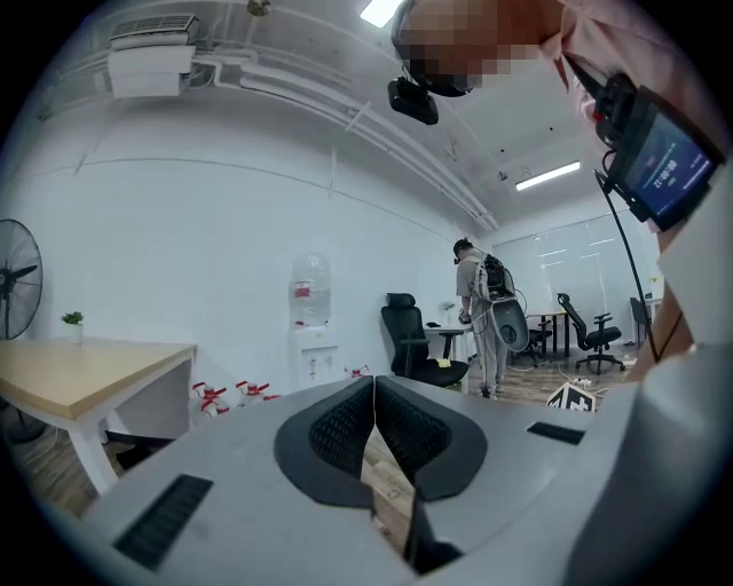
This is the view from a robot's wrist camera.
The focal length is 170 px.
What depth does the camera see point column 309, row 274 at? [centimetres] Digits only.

106.5

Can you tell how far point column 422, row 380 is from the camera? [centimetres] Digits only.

113.1

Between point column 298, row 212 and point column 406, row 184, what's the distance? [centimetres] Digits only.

163.3

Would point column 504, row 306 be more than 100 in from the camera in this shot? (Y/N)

N.

